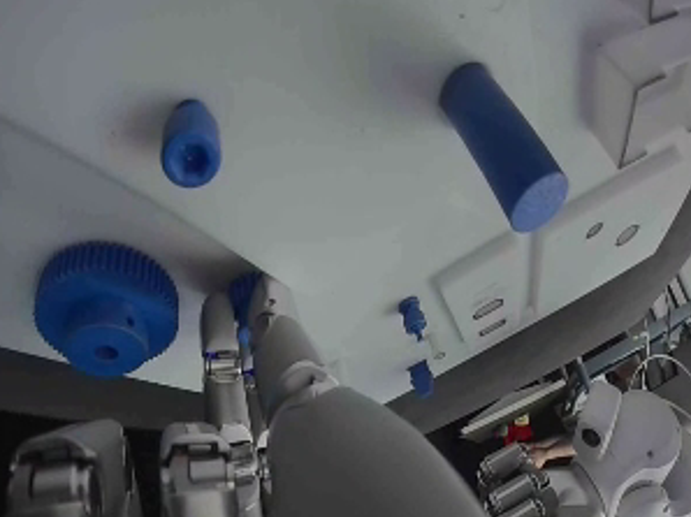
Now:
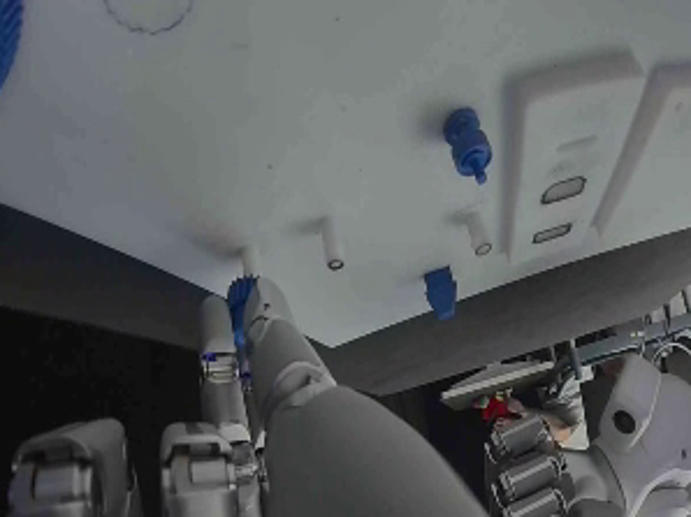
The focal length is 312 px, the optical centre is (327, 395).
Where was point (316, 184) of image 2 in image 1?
[334, 346]
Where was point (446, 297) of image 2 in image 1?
[432, 383]
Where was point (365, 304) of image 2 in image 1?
[374, 394]
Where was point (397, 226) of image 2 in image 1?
[389, 350]
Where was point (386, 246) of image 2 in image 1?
[383, 361]
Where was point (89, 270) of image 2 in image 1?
[183, 406]
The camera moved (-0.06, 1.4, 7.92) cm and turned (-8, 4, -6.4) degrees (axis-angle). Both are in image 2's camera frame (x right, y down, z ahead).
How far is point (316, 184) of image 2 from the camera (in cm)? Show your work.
In image 1: (334, 346)
Lens distortion: too large to triangulate
Depth by eye: about 11.1 cm
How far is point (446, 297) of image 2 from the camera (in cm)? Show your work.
In image 1: (432, 383)
Lens distortion: too large to triangulate
Depth by eye: about 18.7 cm
